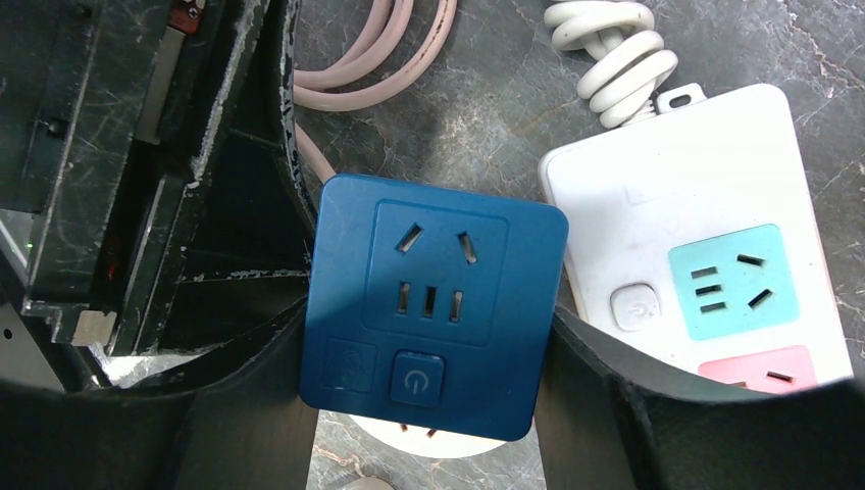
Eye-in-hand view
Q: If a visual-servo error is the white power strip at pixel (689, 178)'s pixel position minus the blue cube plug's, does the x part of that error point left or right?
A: Right.
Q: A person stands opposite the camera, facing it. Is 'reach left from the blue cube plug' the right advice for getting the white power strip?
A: Yes.
